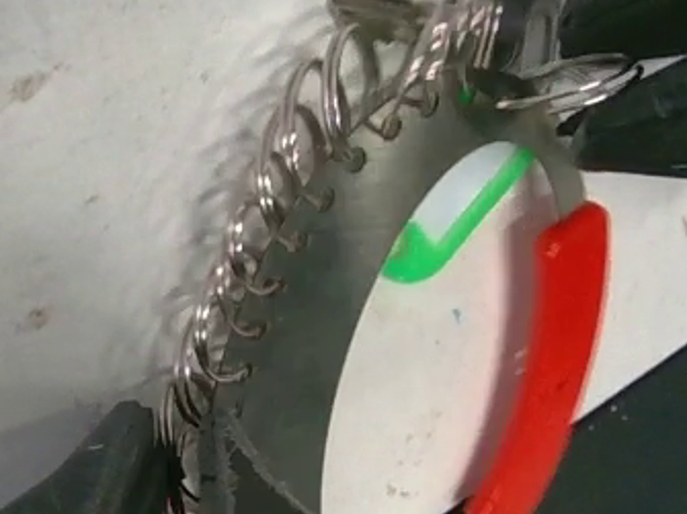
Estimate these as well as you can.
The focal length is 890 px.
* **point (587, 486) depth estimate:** 24.7cm
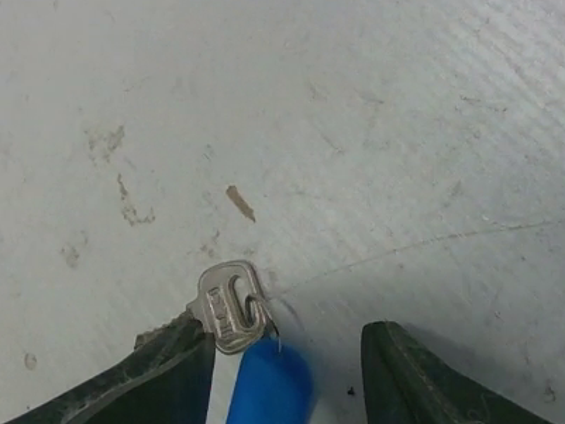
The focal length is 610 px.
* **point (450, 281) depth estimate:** 14.0cm
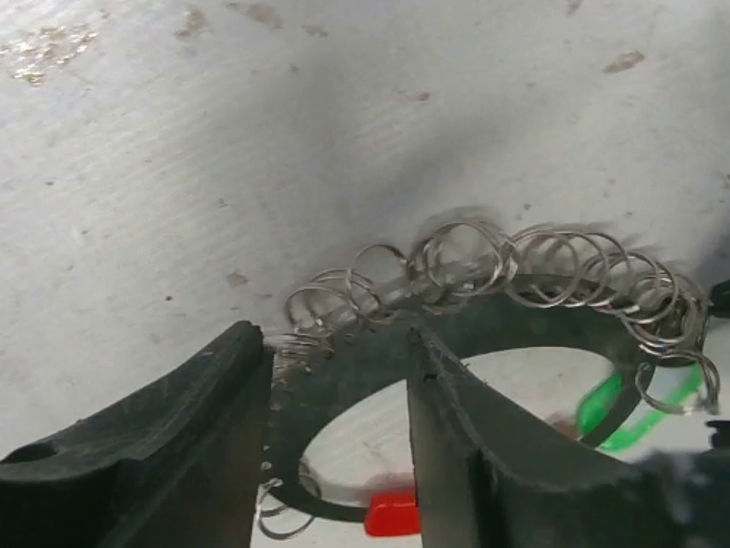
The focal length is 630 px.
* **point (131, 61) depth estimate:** 14.9cm
